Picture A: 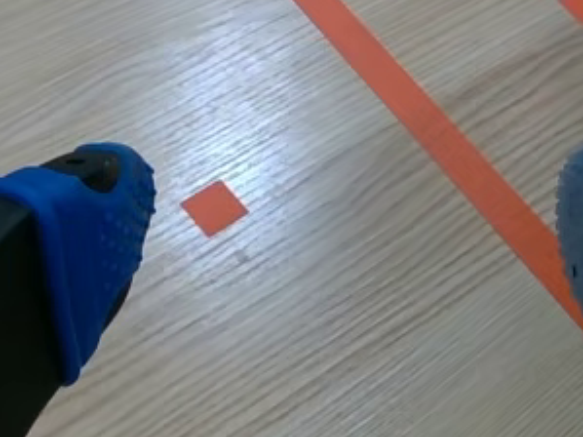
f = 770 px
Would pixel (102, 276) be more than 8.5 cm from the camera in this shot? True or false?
true
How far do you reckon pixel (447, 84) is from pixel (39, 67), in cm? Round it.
18
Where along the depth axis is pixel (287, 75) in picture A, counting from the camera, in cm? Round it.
34
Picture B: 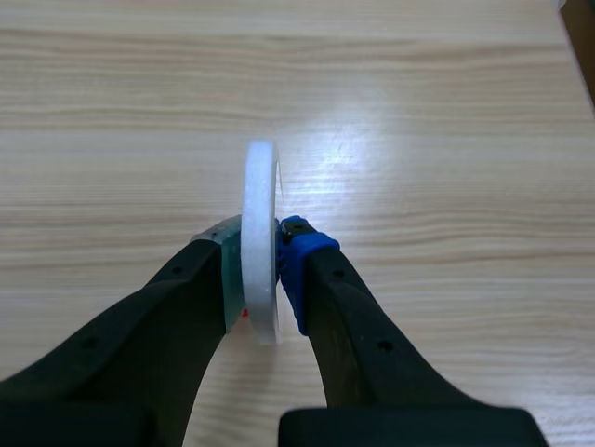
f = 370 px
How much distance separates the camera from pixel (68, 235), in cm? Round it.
21
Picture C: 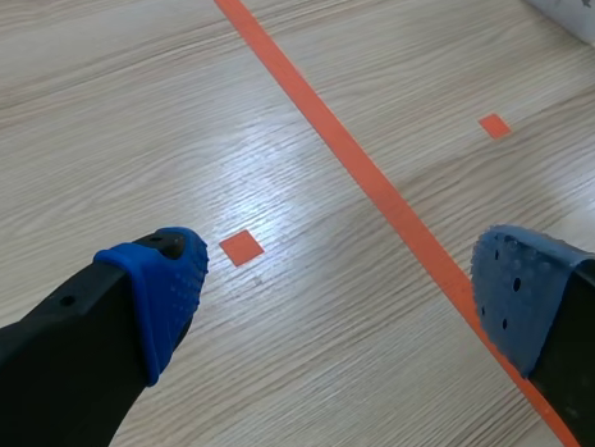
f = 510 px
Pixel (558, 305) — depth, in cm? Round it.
9
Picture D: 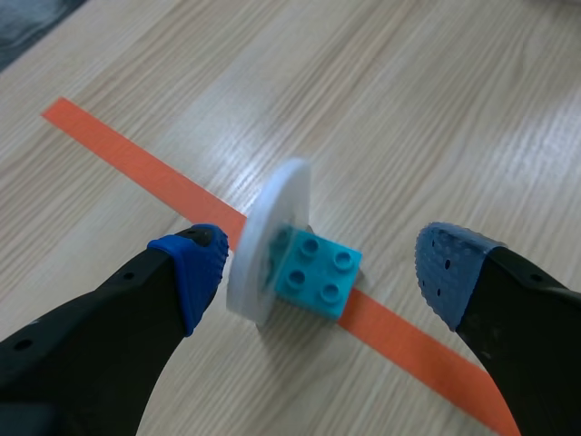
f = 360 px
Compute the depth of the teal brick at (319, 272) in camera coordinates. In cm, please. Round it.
17
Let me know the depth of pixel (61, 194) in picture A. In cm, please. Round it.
10
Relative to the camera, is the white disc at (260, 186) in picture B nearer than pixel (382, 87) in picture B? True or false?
true
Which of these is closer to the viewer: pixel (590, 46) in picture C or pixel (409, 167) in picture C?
pixel (409, 167) in picture C
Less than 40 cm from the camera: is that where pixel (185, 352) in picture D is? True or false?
true
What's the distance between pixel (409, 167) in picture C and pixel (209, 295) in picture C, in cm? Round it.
16
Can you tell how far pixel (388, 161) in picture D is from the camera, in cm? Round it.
21
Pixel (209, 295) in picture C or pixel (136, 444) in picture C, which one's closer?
pixel (136, 444) in picture C
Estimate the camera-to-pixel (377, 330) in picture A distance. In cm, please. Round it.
30
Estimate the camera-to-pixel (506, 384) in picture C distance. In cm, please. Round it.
28
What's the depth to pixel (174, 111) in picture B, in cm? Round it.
24
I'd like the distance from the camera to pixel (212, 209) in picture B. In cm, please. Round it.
22
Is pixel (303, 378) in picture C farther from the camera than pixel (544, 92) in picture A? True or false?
false
